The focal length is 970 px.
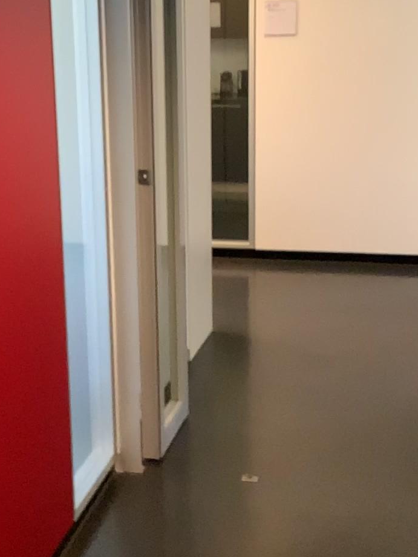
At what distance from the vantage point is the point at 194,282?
4.69 meters

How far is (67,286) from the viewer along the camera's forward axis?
10.9 ft

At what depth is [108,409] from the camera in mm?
3467

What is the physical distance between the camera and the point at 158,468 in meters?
3.57

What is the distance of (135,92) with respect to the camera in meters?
3.25

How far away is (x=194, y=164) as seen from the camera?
461 centimetres

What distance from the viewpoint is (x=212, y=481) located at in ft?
11.3

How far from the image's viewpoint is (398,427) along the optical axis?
389 cm

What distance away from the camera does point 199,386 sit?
4340 mm
